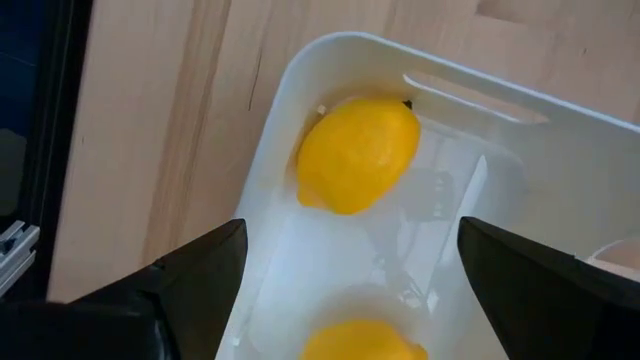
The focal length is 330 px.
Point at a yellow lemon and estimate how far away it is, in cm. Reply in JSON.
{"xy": [358, 146], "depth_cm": 14.3}
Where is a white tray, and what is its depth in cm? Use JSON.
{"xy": [541, 176], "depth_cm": 18.2}
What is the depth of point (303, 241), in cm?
20.1
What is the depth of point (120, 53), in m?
0.21
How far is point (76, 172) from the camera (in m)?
0.22
